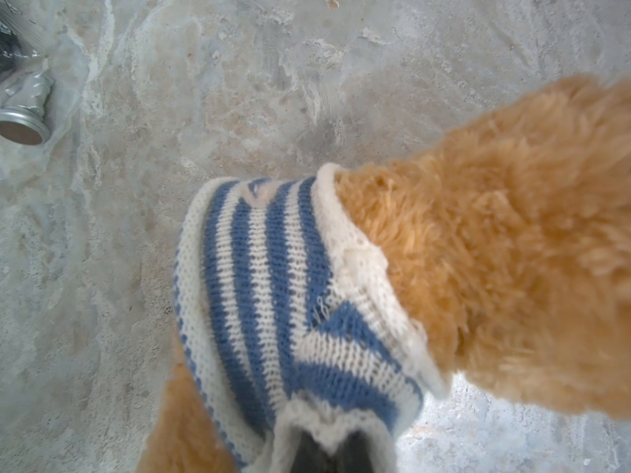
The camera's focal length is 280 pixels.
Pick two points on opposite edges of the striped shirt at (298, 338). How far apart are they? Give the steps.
Physical size ≈ 9.3 cm
Edge pixels: (219, 179), (346, 435)
Size in the image = √((346 − 219)² + (435 − 179)²) = 286 px
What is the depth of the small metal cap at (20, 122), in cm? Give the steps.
Physical size ≈ 2.5 cm
Edge pixels: (12, 140), (27, 110)
Size in the image = √((27 − 12)² + (140 − 110)²) = 34 px
Distance = focal length × physical size / size in the image = 280 × 2.5 / 34 = 20.6 cm
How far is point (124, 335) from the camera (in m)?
0.210
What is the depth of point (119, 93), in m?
0.223
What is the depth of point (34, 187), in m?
0.218
